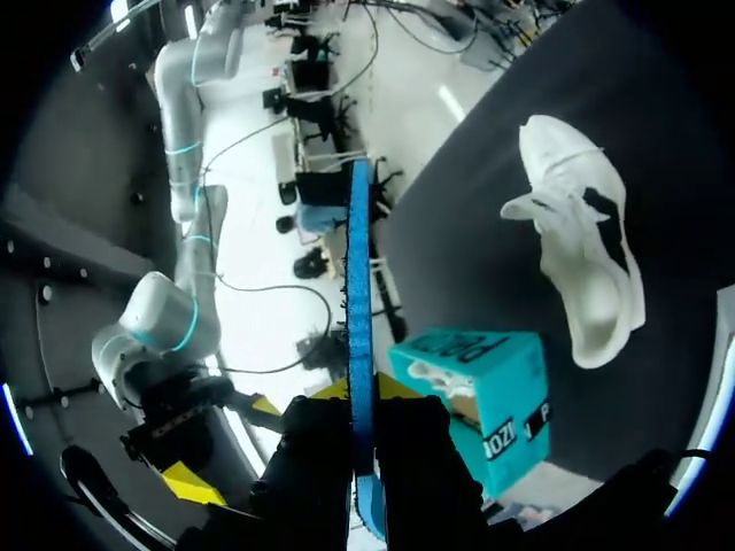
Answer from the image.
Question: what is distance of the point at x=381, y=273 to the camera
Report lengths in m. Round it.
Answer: It's about 3.30 m away.

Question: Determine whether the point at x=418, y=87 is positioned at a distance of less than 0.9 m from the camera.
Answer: No

